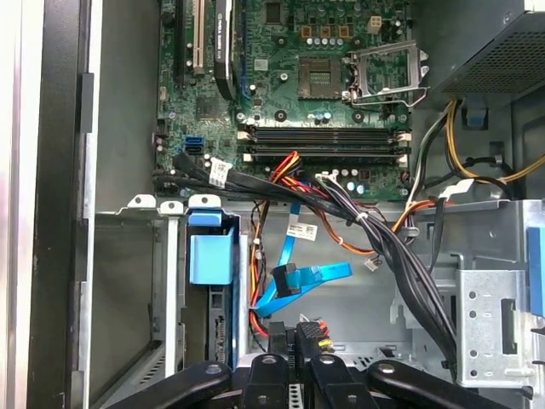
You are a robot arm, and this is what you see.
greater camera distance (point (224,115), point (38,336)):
point (224,115)
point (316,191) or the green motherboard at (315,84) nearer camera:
point (316,191)
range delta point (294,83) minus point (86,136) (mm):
155
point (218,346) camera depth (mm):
184
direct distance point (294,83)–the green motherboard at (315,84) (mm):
21
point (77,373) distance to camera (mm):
167
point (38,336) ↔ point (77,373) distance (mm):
26
